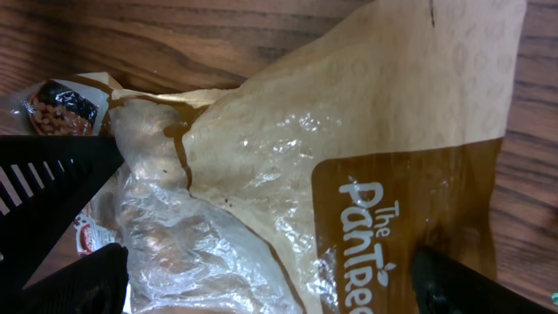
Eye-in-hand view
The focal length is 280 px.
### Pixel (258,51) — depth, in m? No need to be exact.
0.12m

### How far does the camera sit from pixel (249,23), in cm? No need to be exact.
12cm

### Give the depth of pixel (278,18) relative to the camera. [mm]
117mm

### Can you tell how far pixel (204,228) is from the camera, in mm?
124mm

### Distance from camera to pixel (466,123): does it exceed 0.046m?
yes

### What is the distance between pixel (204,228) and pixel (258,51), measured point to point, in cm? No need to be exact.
8cm

